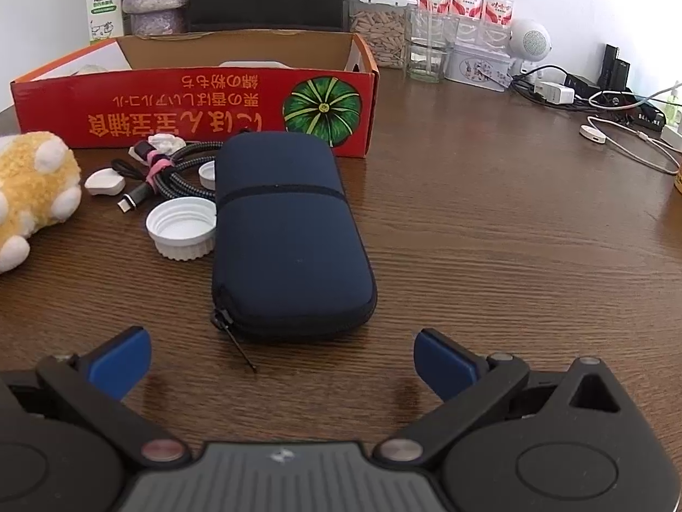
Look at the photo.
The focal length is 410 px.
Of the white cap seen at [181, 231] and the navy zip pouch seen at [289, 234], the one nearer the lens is the navy zip pouch.
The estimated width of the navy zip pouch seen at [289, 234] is 6.8 centimetres.
